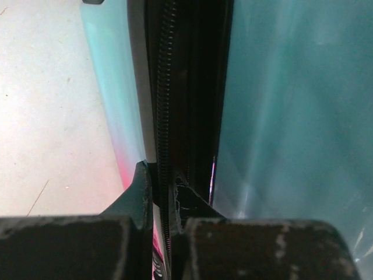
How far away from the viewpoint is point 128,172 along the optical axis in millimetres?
239

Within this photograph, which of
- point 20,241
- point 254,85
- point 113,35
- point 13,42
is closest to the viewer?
point 20,241

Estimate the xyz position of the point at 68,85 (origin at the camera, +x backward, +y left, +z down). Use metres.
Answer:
(-0.179, 0.087, -0.040)

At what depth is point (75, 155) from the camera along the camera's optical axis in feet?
0.68

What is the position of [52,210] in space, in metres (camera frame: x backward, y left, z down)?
(-0.215, 0.120, 0.063)

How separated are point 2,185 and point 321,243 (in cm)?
21.5

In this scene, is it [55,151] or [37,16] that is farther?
[55,151]

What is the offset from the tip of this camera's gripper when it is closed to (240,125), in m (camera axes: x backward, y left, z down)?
(-0.083, -0.062, -0.032)

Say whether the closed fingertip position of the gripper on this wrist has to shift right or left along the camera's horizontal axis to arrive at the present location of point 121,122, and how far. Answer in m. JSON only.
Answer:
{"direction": "left", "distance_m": 0.042}

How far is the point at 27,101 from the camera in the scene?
16.6 cm

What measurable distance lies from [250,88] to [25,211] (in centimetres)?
21.7

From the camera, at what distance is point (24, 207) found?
197 mm

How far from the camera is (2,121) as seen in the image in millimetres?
161

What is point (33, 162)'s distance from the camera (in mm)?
187

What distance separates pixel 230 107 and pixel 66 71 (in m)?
0.14

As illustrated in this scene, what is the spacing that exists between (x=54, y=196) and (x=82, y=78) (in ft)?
0.35

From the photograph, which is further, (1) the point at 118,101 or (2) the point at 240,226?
(1) the point at 118,101

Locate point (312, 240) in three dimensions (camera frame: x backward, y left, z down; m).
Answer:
(-0.034, -0.016, 0.013)

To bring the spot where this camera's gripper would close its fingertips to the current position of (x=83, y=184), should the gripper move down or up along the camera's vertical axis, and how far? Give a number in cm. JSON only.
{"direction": "down", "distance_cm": 2.3}

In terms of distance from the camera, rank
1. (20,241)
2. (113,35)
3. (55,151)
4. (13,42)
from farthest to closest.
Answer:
(55,151) > (113,35) > (13,42) > (20,241)

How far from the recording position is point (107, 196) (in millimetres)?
246

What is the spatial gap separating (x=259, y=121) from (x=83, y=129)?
15.4cm

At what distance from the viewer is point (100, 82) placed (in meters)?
0.19

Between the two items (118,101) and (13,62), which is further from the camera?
(118,101)

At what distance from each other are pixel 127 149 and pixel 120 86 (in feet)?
0.20

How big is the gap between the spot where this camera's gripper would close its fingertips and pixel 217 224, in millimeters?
116

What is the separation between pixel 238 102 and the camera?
0.22 metres
